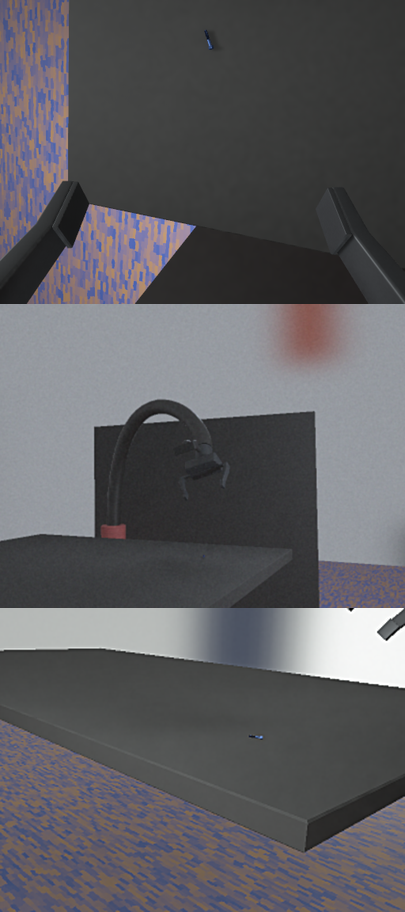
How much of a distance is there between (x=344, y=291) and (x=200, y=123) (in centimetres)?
69.2

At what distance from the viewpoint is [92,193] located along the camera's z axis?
0.329 metres

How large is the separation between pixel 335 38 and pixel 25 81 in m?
1.646

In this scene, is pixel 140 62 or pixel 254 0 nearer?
pixel 254 0

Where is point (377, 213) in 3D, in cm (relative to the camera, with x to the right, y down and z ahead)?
(16.1, 5.6, 24.1)

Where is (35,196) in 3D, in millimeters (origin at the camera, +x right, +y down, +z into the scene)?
(-965, 253, 1511)

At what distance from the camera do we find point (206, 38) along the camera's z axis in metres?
0.263

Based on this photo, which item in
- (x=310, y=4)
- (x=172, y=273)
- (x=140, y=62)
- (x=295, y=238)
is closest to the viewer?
(x=310, y=4)

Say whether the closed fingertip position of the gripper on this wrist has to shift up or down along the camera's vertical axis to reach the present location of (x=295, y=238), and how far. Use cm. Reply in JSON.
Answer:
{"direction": "down", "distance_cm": 6.7}

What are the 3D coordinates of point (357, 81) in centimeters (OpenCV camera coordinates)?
(13.8, -6.2, 23.3)

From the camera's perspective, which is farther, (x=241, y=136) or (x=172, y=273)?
(x=172, y=273)

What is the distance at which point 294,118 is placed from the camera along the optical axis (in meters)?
0.251

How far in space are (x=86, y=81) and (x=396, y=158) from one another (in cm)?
33.2

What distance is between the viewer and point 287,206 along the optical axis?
0.263 metres

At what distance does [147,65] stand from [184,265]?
2.063 ft

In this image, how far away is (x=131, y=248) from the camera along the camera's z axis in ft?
4.474

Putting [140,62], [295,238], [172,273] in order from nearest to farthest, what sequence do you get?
[295,238] < [140,62] < [172,273]

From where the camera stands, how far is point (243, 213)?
10.91 inches

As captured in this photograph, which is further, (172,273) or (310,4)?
(172,273)

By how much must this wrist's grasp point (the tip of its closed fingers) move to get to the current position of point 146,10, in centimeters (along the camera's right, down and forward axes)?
(-6.0, -17.2, 16.0)

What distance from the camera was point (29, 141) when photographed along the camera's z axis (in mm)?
1474

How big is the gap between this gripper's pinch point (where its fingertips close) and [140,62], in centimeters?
21.8

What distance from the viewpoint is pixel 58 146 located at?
1419 mm

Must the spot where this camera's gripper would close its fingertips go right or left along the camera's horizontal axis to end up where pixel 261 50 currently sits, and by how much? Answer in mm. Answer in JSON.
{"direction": "right", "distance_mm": 57}

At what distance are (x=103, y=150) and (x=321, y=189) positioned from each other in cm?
24.5

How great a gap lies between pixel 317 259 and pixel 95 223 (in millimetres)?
1105

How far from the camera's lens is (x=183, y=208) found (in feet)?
0.972
